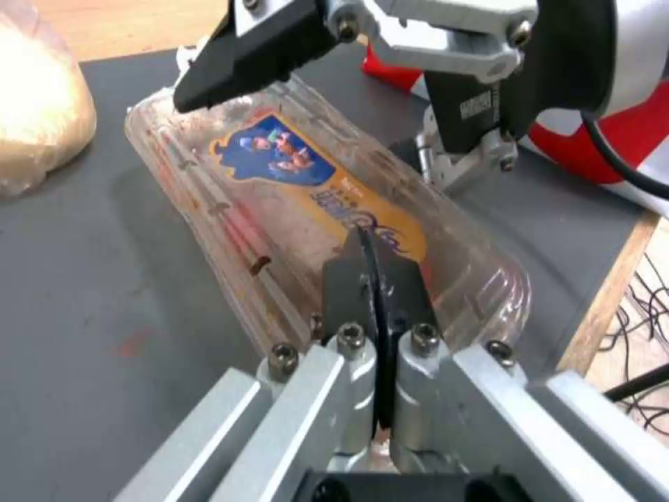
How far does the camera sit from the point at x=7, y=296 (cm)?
Around 14.6 centimeters.
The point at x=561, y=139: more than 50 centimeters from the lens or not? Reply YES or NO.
NO.
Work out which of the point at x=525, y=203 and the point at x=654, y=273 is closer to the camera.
The point at x=525, y=203.
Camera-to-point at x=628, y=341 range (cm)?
Around 115.8 centimeters.
